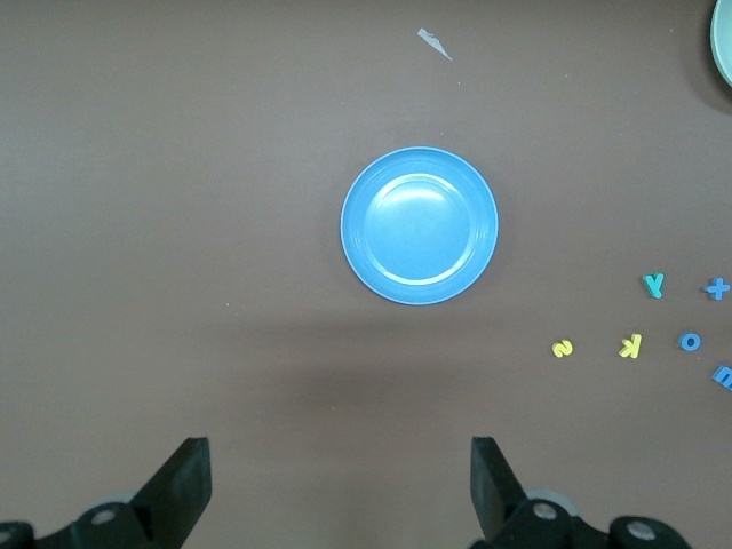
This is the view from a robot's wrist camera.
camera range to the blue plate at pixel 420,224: 22 in.
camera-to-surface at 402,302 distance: 22 in.
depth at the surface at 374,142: 22 in.
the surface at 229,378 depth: 24 in.
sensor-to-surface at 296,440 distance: 24 in.
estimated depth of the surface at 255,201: 23 in.
